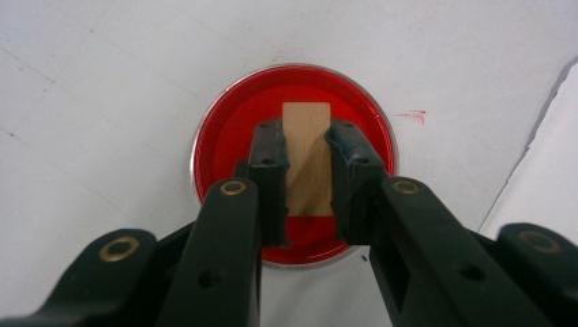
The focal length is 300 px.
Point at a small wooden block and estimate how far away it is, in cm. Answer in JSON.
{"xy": [307, 146], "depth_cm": 9.9}
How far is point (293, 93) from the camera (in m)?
0.117
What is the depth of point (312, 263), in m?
0.109
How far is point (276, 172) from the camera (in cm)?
8.0
